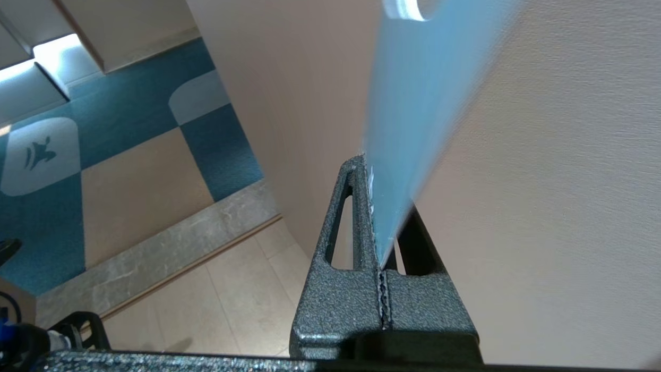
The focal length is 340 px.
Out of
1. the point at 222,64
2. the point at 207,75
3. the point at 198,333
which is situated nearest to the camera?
the point at 222,64

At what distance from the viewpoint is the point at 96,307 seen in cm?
111.7

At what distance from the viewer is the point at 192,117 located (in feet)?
5.79

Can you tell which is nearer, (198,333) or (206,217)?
(198,333)

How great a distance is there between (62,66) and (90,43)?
21.7cm

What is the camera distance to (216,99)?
1.84 meters

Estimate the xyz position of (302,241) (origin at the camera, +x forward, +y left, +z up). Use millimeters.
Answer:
(1051, 85, -167)

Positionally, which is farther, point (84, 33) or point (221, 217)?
point (84, 33)

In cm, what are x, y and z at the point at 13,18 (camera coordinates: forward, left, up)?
(189.1, 171.9, 90.9)

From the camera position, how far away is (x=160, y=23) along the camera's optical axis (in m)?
2.27

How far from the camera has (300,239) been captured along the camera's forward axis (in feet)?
3.54

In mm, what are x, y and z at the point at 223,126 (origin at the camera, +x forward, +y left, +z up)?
(1675, 518, 287)

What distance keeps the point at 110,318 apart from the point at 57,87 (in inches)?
64.38

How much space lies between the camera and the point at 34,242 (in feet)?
4.47

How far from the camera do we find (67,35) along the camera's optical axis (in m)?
2.05

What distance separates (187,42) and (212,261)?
1.80 m

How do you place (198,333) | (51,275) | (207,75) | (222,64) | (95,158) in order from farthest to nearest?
(207,75) → (95,158) → (51,275) → (198,333) → (222,64)

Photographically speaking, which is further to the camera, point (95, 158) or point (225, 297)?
point (95, 158)

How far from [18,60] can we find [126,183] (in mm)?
1121

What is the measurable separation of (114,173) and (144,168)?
136 millimetres

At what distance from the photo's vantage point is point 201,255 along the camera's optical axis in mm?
1185

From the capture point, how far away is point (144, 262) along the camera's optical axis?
1198mm

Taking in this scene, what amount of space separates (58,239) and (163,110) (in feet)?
2.67
